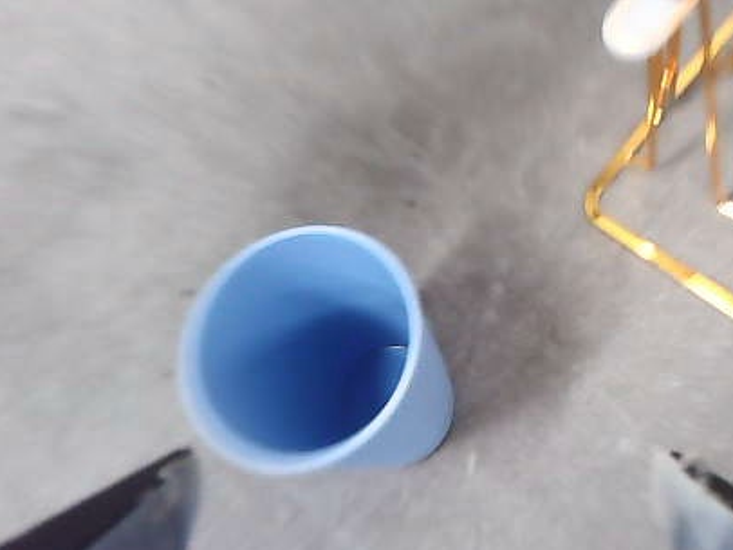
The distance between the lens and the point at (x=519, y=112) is 39.4 centimetres.
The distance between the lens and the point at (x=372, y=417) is 36.4 centimetres.
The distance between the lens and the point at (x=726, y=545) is 8.9 centimetres.
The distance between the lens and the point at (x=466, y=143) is 39.7 centimetres.
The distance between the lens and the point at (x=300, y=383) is 34.0 centimetres.
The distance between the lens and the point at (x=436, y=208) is 39.0 centimetres.
